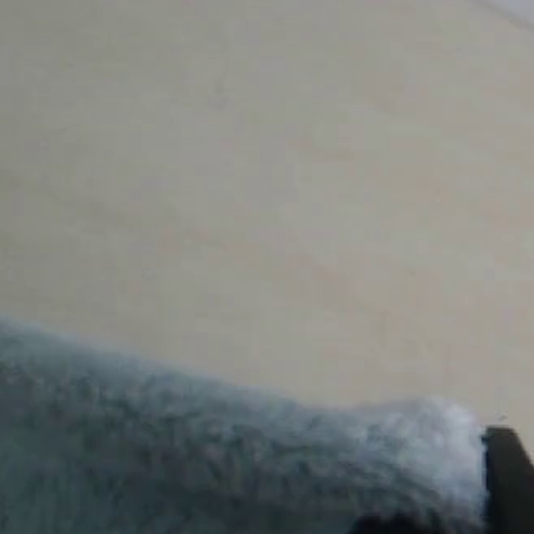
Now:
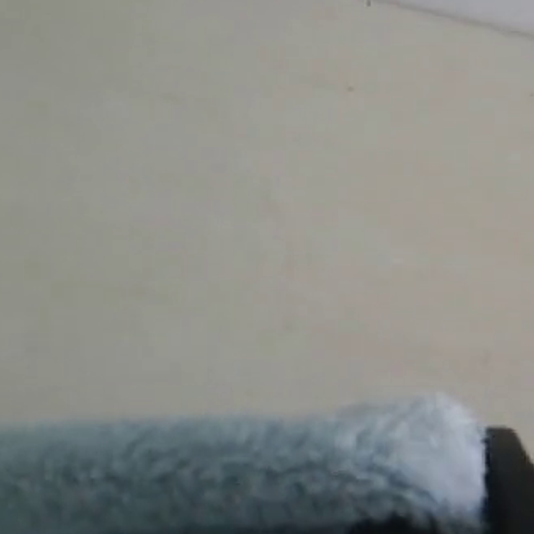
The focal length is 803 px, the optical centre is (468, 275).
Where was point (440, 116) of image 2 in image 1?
[330, 14]
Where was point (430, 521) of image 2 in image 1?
on the gripper
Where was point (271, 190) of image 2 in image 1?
[211, 36]
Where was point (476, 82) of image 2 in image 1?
out of view
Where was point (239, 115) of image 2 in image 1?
out of view
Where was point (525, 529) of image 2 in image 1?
on the gripper
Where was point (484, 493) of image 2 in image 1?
on the gripper
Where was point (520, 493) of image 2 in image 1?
on the gripper
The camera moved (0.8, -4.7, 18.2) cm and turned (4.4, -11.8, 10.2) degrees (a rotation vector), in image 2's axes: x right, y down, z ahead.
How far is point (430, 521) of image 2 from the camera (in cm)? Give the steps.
Match in image 1: it moves with the camera, so can't triangulate
Depth by eye ≈ 8.9 cm
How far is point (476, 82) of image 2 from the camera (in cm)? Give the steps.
Match in image 1: out of view, so can't triangulate
Depth by eye ≈ 35.1 cm
